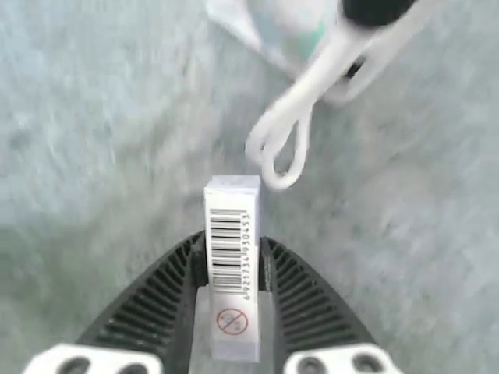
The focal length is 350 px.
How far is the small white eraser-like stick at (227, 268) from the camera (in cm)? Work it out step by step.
Real size ~ 1.7 cm
Edge pixels: (207, 268), (258, 268)
Size in pixels = 258 - 207 = 51 px
Depth = focal length * real size / size in pixels = 350 * 1.7 / 51 = 11.7 cm
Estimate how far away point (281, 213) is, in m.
0.23
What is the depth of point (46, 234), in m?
0.20
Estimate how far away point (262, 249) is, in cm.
12.8
